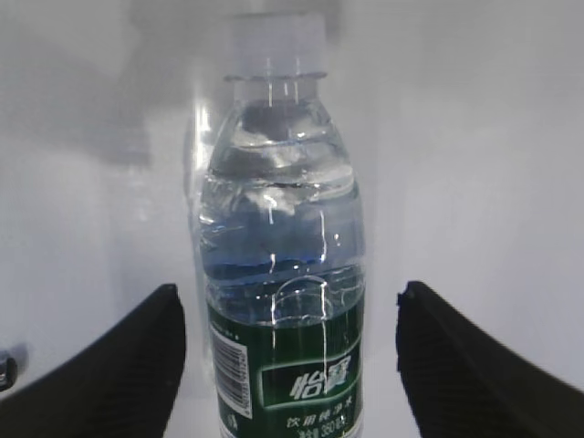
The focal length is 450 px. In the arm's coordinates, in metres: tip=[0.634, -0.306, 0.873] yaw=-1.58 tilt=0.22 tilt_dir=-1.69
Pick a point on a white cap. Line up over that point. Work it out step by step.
White cap: at (272, 45)
Going straight down, the gripper lands at: (273, 252)
Gap right in the image ≈ 0.003 m
Gap up in the image ≈ 0.060 m
Image right, in the arm's axes = (cos(yaw), sin(yaw)) = (cos(-1.58), sin(-1.58)) = (-0.009, -1.000)
Image up, in the arm's axes = (-sin(yaw), cos(yaw)) = (1.000, -0.009)
Move = gap right × image right + gap up × image up = 0.003 × (-0.009, -1.000) + 0.060 × (1.000, -0.009) = (0.060, -0.004) m
Target = tip + move = (0.634, -0.306) + (0.060, -0.004) = (0.694, -0.310) m
Length of the move = √(0.060² + (-0.004)²) = 0.060 m
Lined up before moving (within 0.02 m)? 0.060 ≥ 0.02, so no
